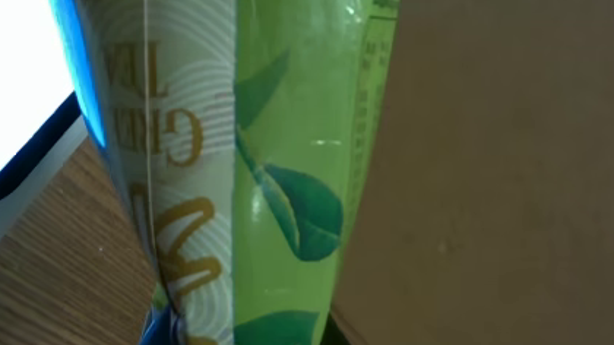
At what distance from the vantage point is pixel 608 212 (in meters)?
0.279

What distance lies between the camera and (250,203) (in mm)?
58

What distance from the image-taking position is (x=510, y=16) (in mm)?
199

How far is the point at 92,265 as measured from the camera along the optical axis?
8.54 inches

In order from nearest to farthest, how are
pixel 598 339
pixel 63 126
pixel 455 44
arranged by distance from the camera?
pixel 63 126, pixel 455 44, pixel 598 339

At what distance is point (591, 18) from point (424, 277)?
226 millimetres

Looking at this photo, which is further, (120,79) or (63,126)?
(63,126)

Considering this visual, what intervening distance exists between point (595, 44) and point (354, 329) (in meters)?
0.329

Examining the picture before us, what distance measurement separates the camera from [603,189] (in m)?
0.266

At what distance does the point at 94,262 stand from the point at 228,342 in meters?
0.181

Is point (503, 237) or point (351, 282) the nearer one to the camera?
point (503, 237)

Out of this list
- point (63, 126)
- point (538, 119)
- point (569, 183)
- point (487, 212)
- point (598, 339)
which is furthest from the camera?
point (598, 339)

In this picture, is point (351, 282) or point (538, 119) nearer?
point (538, 119)

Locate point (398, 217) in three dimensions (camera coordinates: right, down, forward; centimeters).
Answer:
(5.8, 2.8, 32.3)

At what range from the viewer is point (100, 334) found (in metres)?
0.216

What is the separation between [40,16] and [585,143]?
0.242 m

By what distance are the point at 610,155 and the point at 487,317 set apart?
0.196m

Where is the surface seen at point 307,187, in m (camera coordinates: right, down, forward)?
(0.000, 0.002, 0.061)

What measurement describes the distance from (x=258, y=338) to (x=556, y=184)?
0.813ft

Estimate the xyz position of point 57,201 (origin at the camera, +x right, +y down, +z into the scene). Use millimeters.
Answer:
(-114, 13, 205)

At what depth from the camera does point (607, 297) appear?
0.341 m

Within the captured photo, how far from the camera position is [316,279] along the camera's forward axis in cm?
6.6

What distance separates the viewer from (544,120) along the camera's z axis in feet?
0.780
